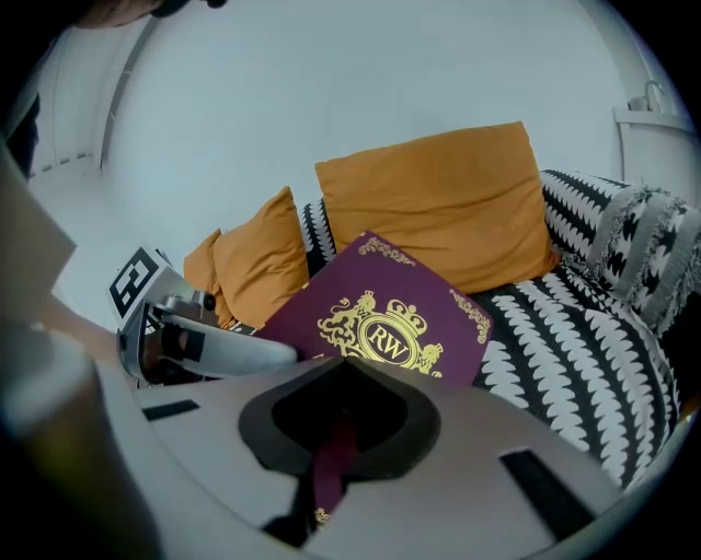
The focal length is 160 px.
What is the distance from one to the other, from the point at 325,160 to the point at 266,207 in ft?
0.907

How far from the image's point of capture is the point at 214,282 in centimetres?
61.9

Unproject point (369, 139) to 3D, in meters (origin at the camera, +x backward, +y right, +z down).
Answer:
(-0.409, 0.065, -0.421)

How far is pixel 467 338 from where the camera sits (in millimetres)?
114

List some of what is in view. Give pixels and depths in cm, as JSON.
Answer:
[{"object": "cover", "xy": [383, 318], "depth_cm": 12.1}]

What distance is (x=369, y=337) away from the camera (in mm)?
115

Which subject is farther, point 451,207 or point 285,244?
point 285,244

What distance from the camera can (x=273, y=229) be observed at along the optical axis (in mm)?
350

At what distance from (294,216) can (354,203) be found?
0.154 meters

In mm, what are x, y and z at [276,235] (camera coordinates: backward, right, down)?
(-355, -165, -98)

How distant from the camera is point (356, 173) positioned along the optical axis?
0.314 metres

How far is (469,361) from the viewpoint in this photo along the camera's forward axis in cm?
10.7

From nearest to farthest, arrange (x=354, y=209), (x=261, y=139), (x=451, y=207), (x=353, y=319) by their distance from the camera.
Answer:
1. (x=353, y=319)
2. (x=451, y=207)
3. (x=354, y=209)
4. (x=261, y=139)

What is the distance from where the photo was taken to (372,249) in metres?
0.151

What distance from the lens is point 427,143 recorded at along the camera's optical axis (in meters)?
0.265

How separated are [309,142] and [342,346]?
0.605 metres

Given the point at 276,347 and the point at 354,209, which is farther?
the point at 354,209

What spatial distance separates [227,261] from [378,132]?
59.5cm
